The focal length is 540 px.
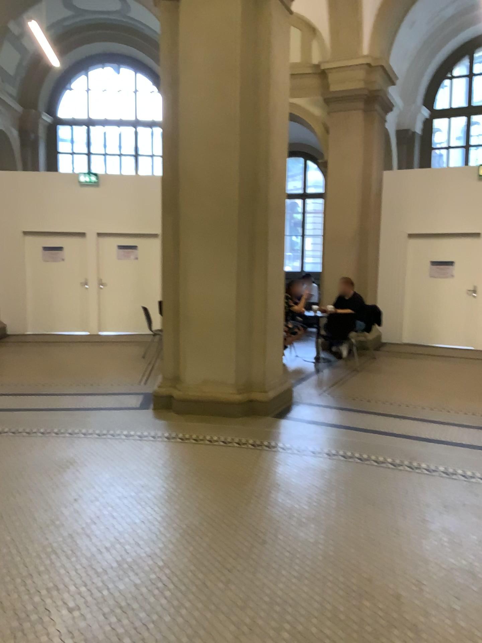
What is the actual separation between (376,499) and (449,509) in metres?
0.43

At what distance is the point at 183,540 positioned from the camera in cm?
290

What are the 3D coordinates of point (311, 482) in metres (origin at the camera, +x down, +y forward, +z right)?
(1.11, 3.68, 0.47)

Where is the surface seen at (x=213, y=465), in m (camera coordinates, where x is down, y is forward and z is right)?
(1.06, 3.95, -0.21)

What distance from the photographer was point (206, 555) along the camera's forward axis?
9.07ft

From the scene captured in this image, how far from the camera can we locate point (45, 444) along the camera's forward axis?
14.2 feet

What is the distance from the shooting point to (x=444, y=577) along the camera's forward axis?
2.59 metres

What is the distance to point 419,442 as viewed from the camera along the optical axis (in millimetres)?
4523

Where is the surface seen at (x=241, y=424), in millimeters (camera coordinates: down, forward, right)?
(961, 4934, -9)

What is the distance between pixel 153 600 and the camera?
94.1 inches

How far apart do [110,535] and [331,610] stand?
1.26 metres

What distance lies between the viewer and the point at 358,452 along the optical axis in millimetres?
4266

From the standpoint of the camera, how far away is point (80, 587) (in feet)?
8.12

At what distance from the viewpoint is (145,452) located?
4.18 meters

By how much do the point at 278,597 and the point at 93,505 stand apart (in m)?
1.39
